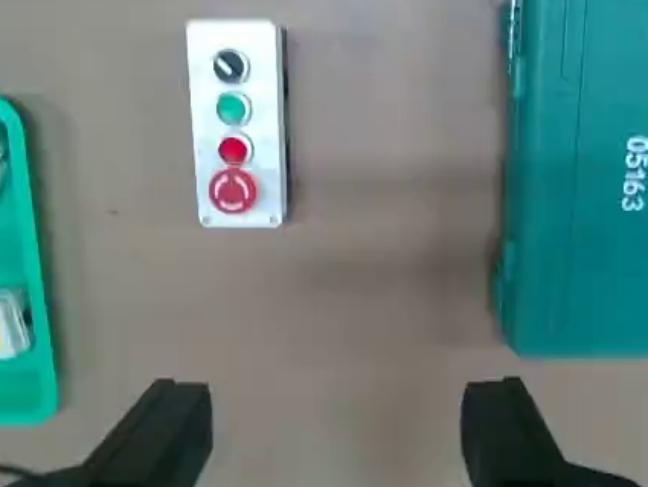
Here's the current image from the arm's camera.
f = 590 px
### Let me know the depth of pixel (x=490, y=104). Use a full sentence.
The camera's distance to pixel (x=490, y=104) comes out to 52.8 centimeters.

### I want to know how far the big red e-stop at (x=235, y=191) is from the camera. Use a full sentence.
Seen from the camera, the big red e-stop at (x=235, y=191) lies at a depth of 48.7 centimeters.

### Tell me how far it is between pixel (x=490, y=104) and the big red e-stop at (x=235, y=191). Use a full sentence.
The big red e-stop at (x=235, y=191) lies at a distance from pixel (x=490, y=104) of about 24.4 centimeters.

### How far from the camera would you say pixel (x=173, y=330) is? Use a full sentence.
Looking through the camera, pixel (x=173, y=330) is about 62.6 centimeters away.

### Pixel (x=345, y=179) to pixel (x=168, y=200), how far? Use a full sentence.
Pixel (x=345, y=179) and pixel (x=168, y=200) are 17.2 centimeters apart.

### Estimate how far pixel (x=354, y=98) lies from pixel (x=647, y=402) in the physical scene. Use a full sentence.
As the crow flies, pixel (x=647, y=402) to pixel (x=354, y=98) is 44.3 centimeters.

### Looking at this photo, what's the depth of pixel (x=647, y=402)? Use a full sentence.
Pixel (x=647, y=402) is at a depth of 60.8 centimeters.

